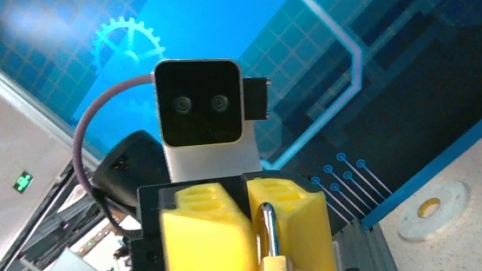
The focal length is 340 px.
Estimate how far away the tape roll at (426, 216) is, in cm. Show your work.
Actual size ≈ 12.4 cm
Opposite edges: (400, 234), (465, 186)
Size in the image = √((465 - 400)² + (234 - 186)²) = 81 px
Depth = focal length × actual size / size in the image = 340 × 12.4 / 81 = 52.0 cm
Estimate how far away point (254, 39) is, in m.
0.625
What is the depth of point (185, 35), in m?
0.632
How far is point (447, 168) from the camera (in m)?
0.597
